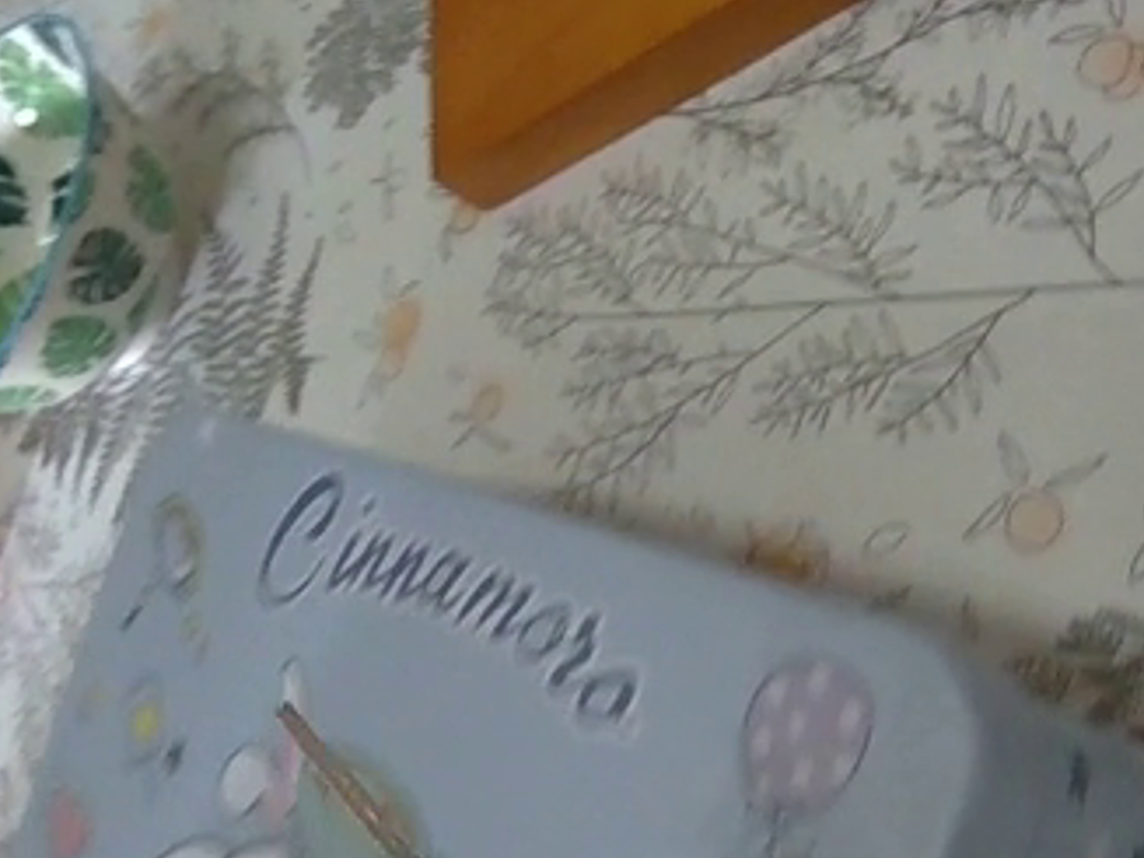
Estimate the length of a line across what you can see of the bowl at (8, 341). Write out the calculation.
Actual span ~ 11.6 cm
Opposite edges: (24, 22), (24, 411)
Span in the image = 411 - 22 = 389 px
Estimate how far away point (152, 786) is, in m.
0.227
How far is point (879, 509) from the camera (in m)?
0.232
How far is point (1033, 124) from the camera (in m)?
0.228
